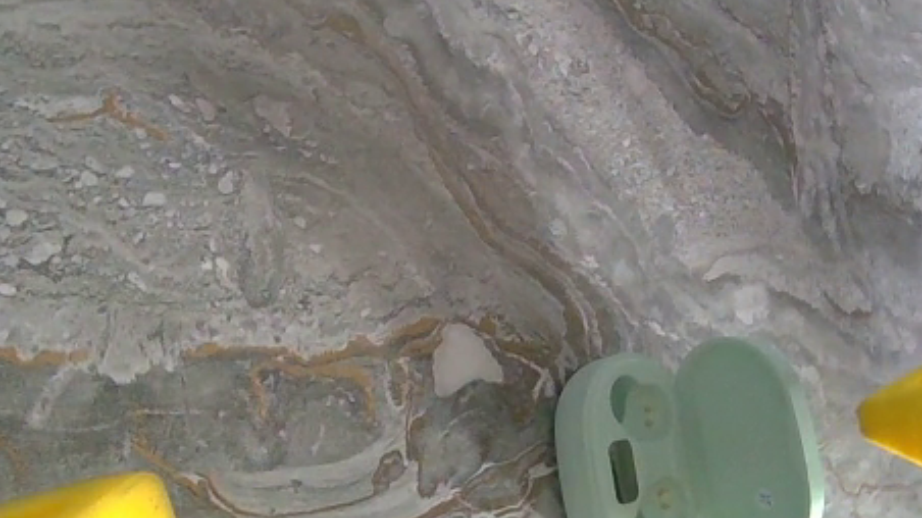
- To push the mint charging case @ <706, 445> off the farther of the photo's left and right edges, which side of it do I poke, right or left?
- right
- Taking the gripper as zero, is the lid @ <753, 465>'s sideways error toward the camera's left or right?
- right
